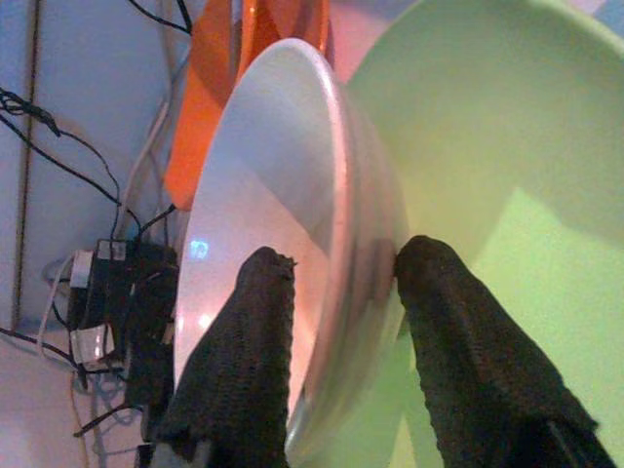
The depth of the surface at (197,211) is 20.2 cm.
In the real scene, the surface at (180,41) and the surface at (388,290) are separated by 42.9 cm, point to point.
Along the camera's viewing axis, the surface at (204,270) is 20.1 cm out.
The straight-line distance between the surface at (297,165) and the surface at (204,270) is 7.3 cm.
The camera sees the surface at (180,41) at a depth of 42.2 cm.
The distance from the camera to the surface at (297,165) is 17.8 cm.
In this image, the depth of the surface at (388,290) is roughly 9.8 cm.
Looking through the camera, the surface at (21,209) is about 49.4 cm away.
